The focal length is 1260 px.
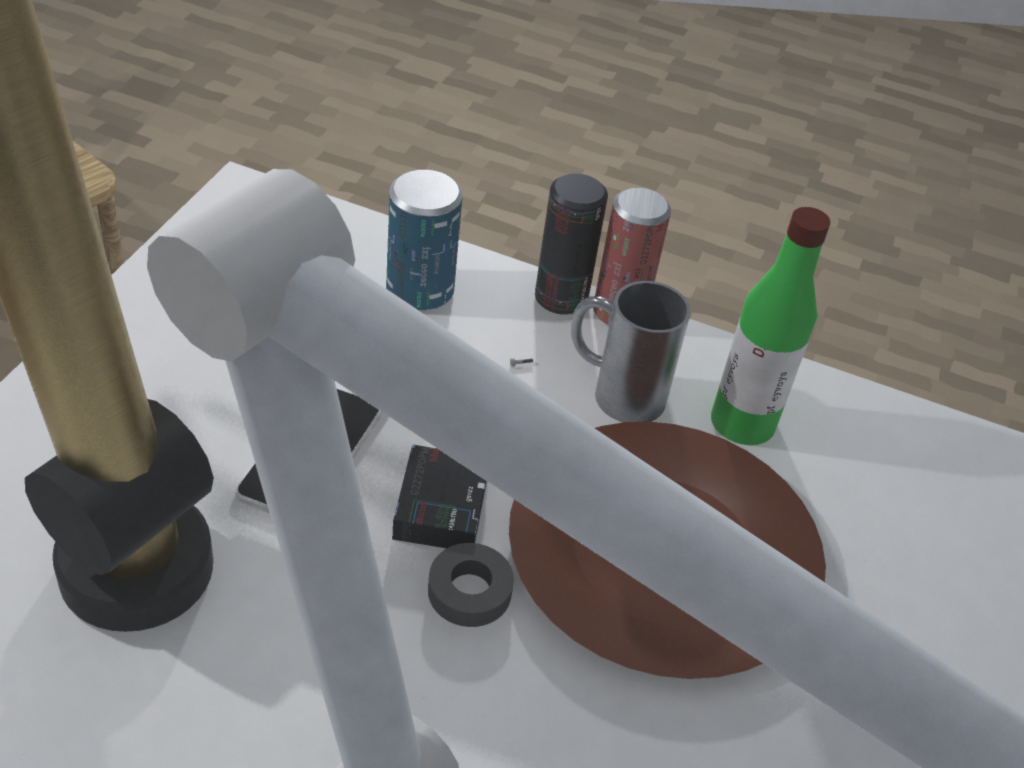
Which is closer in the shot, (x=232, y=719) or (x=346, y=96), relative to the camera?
(x=232, y=719)

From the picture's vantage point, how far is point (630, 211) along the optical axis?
112.0cm

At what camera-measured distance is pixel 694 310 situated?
8.581ft

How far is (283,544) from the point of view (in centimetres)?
54.6

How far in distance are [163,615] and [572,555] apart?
317 mm

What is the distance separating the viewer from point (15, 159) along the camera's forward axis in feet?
2.259

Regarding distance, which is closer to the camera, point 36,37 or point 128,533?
point 36,37

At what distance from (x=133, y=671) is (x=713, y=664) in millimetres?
423

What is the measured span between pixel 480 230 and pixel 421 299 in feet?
5.147

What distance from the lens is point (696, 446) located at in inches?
43.00

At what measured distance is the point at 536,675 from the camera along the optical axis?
0.932 m

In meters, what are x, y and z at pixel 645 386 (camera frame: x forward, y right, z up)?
(1.088, 0.116, -0.002)

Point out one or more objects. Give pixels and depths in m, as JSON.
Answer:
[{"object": "box", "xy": [438, 500], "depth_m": 1.006}]

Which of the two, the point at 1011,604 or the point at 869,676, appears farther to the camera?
the point at 1011,604

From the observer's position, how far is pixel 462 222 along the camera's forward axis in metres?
2.745

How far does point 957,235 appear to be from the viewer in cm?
289.0

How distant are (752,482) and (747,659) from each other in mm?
180

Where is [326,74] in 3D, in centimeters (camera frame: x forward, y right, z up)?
(310.2, -45.8, 76.4)
